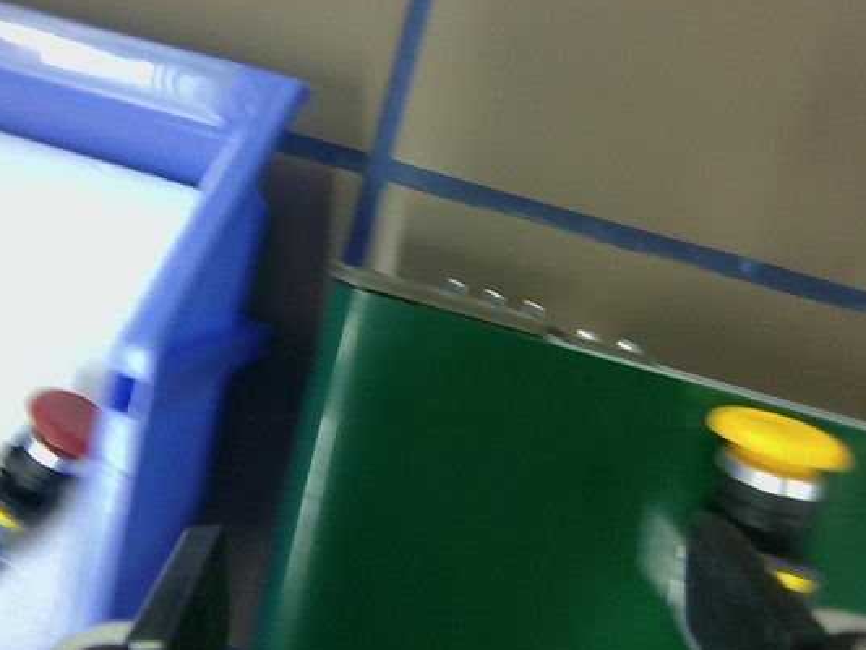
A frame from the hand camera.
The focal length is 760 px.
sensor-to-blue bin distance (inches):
11
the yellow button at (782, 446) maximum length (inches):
2
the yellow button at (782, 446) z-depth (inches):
10
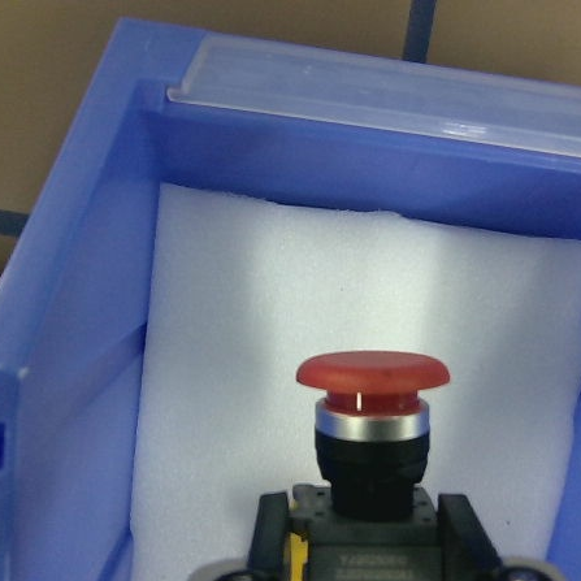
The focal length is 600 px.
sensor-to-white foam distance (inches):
9
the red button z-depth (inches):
6
